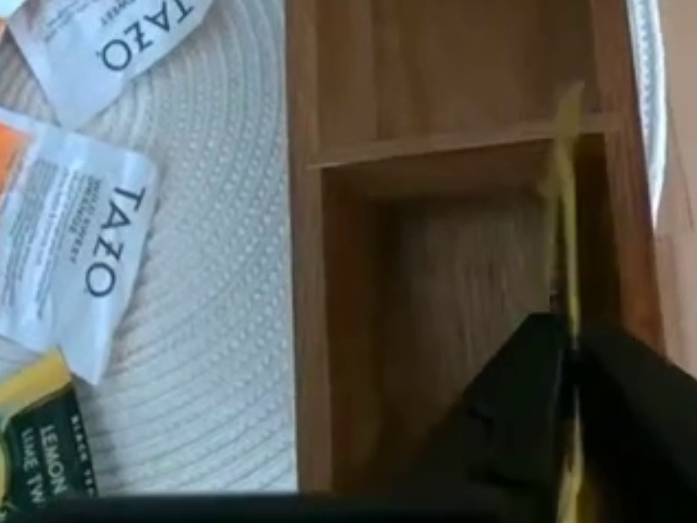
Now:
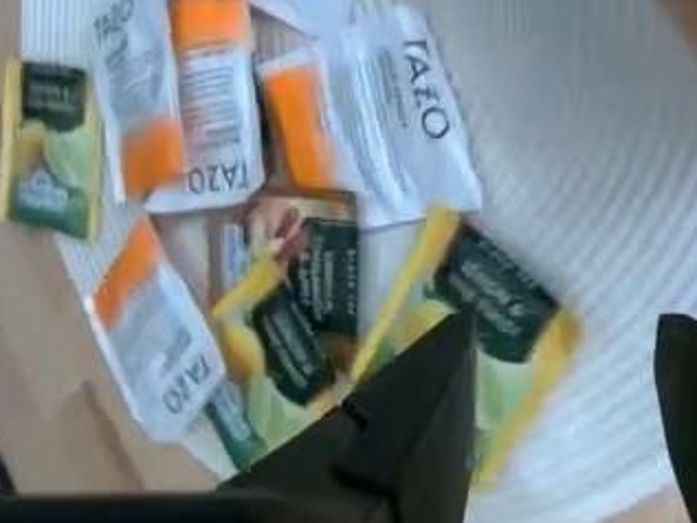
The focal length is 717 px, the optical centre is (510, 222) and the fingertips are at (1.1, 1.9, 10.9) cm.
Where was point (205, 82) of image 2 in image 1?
out of view
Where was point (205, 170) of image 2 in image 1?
out of view
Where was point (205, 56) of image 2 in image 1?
out of view
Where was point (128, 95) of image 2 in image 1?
out of view
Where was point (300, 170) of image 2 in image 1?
out of view
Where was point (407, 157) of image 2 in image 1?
[59, 290]
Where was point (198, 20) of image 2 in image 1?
out of view
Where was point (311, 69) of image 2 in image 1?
[23, 141]
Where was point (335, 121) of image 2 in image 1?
[12, 208]
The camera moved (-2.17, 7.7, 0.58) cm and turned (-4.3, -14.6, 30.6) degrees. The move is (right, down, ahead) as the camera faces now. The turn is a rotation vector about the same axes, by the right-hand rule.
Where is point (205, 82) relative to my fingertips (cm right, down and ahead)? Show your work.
In image 1: out of view, so can't triangulate
Estimated depth ≈ 26.2 cm
Right of the camera = (x - centre x) * depth / focal length = (205 - 510) * 26.2 / 717 = -11.1 cm
Down from the camera = (y - centre y) * depth / focal length = (82 - 222) * 26.2 / 717 = -5.1 cm
From the fingertips = (right, down, depth) - fingertips = (-11.1, -5.1, 26.2) - (1.1, 1.9, 10.9) = (-12.2, -7.0, 15.3) cm
Would the fingertips close on that exact spot? no
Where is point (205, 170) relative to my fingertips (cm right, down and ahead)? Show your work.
In image 1: out of view, so can't triangulate
Estimated depth ≈ 26.6 cm
Right of the camera = (x - centre x) * depth / focal length = (205 - 510) * 26.6 / 717 = -11.3 cm
Down from the camera = (y - centre y) * depth / focal length = (170 - 222) * 26.6 / 717 = -1.9 cm
From the fingertips = (right, down, depth) - fingertips = (-11.3, -1.9, 26.6) - (1.1, 1.9, 10.9) = (-12.4, -3.8, 15.7) cm
Would the fingertips close on that exact spot? no
